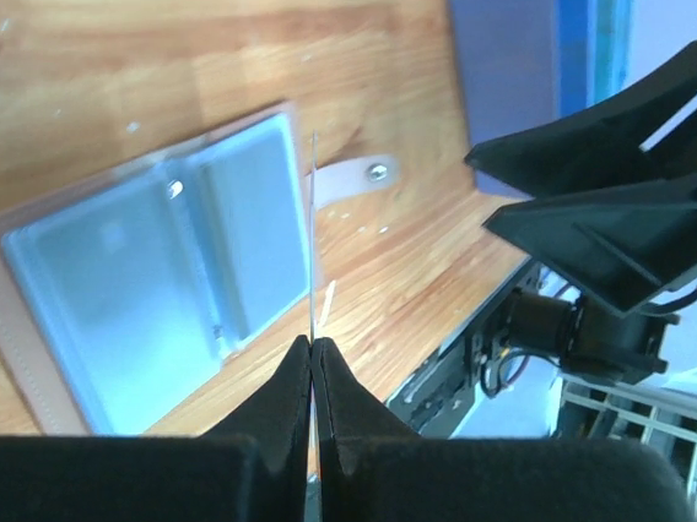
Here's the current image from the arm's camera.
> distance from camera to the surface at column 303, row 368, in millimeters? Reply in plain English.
From where the picture was taken, the surface at column 303, row 368 is about 109 millimeters away.
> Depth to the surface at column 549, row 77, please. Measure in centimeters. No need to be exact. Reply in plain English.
The surface at column 549, row 77 appears at a camera distance of 36 centimeters.
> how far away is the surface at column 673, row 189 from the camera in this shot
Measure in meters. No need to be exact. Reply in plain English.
The distance from the camera to the surface at column 673, row 189 is 0.22 meters.
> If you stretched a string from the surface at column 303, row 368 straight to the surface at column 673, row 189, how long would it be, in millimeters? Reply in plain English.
The distance from the surface at column 303, row 368 to the surface at column 673, row 189 is 181 millimeters.
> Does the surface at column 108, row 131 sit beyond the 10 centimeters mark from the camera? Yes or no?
yes
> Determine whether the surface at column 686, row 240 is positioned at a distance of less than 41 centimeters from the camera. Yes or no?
yes
